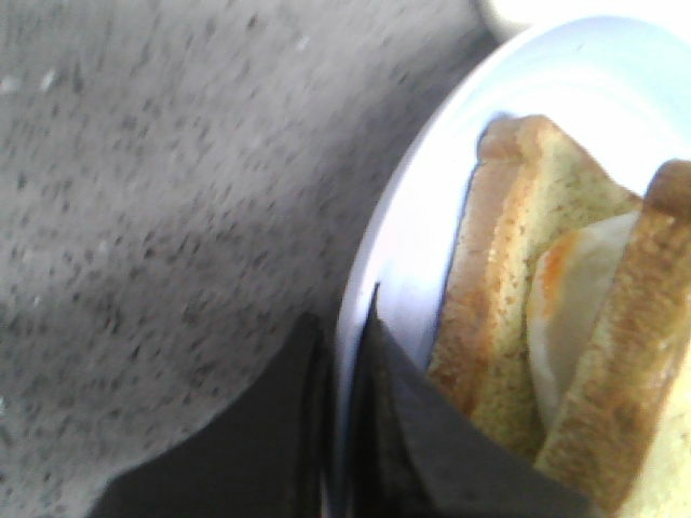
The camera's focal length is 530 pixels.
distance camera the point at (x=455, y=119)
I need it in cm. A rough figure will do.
15
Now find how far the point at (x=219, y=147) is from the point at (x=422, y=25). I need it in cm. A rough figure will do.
8
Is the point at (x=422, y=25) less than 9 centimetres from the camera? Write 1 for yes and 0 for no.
0
